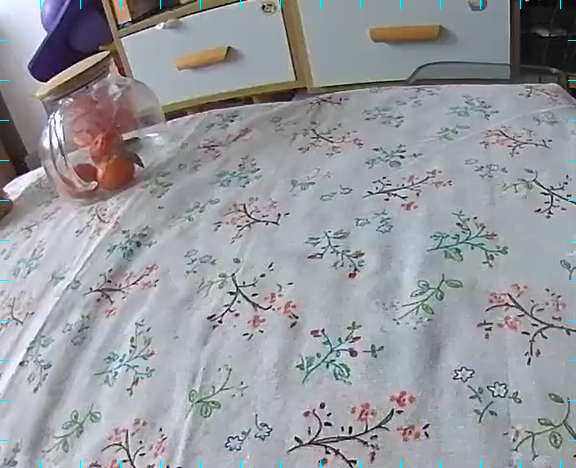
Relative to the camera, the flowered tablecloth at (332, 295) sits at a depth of 28 centimetres.
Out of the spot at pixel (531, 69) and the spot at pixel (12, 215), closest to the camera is the spot at pixel (12, 215).
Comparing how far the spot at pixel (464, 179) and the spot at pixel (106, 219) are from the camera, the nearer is the spot at pixel (464, 179).
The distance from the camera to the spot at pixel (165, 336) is 29 centimetres.
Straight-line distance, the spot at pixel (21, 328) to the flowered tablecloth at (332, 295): 25 centimetres.
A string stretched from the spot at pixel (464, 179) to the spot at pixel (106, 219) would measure 31 centimetres.
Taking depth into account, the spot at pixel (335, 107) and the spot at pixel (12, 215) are 40 centimetres apart.
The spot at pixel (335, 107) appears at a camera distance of 50 centimetres.
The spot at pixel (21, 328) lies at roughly 35 centimetres from the camera.
